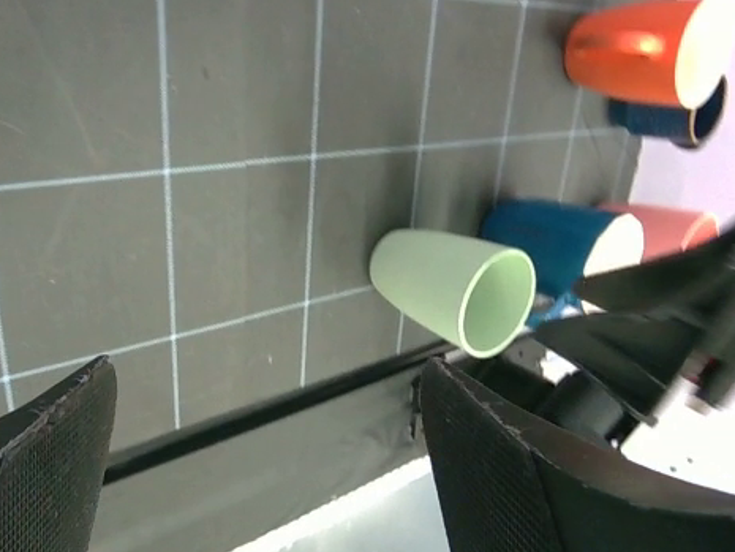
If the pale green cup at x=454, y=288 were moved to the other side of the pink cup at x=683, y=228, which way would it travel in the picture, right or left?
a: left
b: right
b: right
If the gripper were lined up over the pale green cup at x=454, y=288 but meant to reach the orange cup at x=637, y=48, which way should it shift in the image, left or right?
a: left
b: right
b: right
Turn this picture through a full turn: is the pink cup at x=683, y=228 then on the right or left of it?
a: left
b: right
b: right
